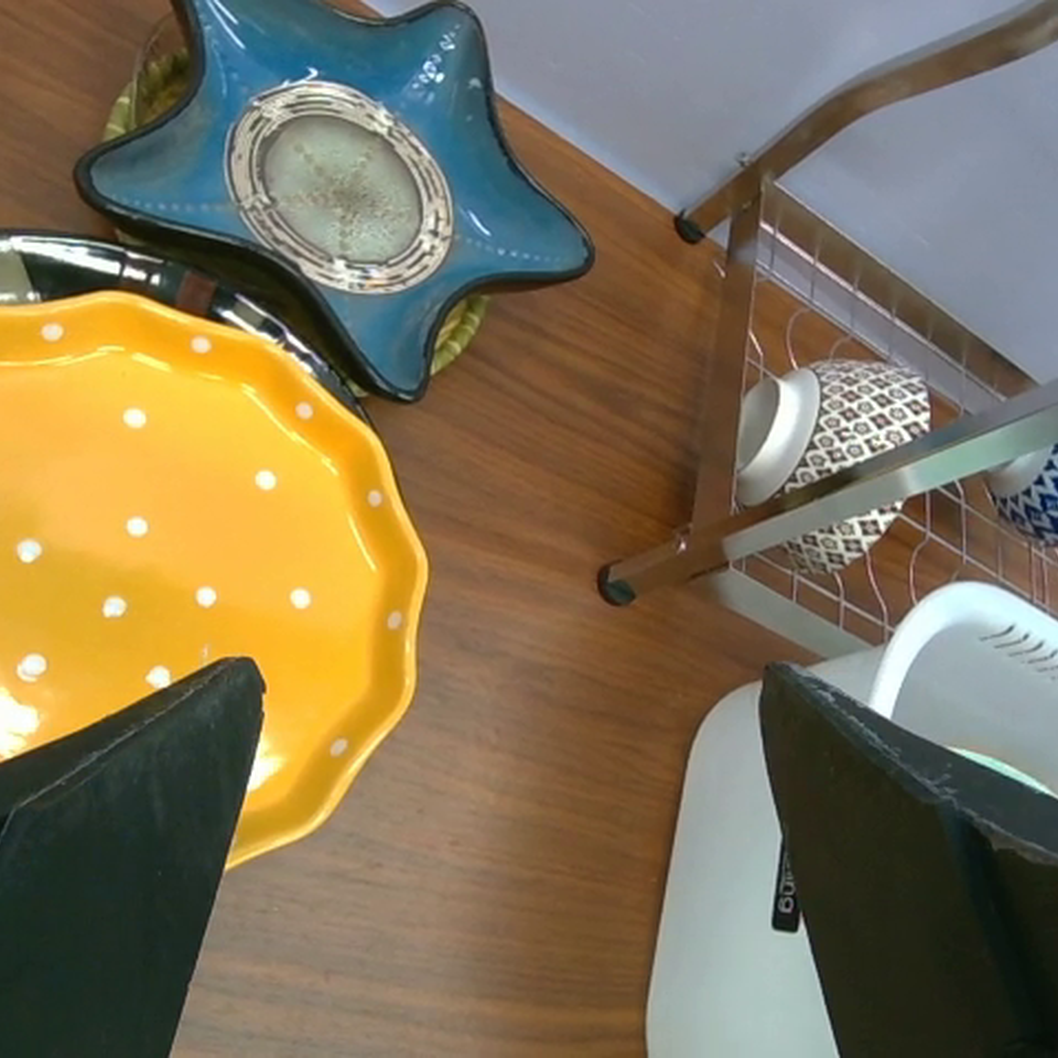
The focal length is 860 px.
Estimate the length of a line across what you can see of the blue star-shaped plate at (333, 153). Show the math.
Physical size ≈ 17.0 cm
Edges: (192, 50), (548, 284)
Apparent size = √((548 - 192)² + (284 - 50)²) = 426 px
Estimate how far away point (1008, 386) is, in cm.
63.6
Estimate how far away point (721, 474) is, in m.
0.430
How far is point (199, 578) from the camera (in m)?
0.290
